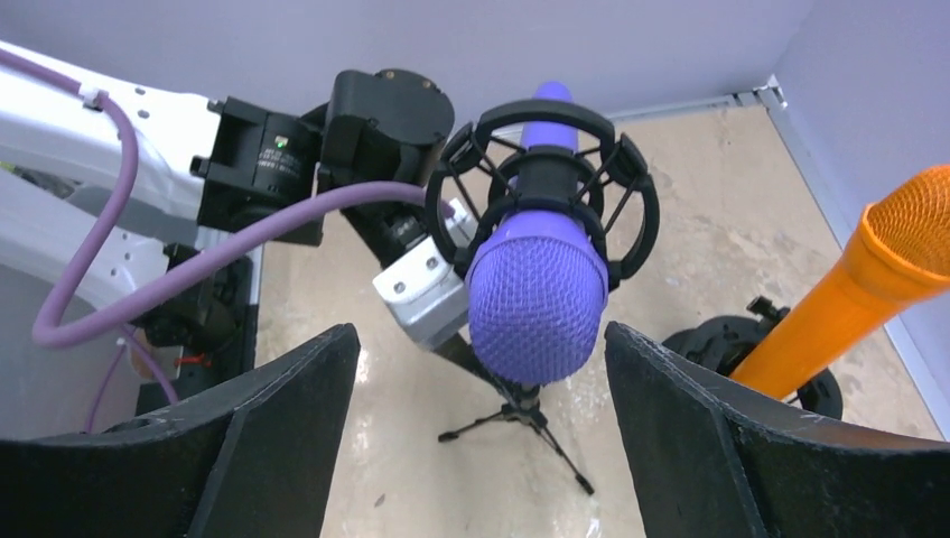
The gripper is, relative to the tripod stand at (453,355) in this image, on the right.
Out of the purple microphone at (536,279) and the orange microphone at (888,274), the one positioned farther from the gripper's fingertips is the orange microphone.
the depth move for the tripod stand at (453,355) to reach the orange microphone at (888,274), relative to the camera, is closer
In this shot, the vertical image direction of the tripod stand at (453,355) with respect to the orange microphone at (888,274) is down.
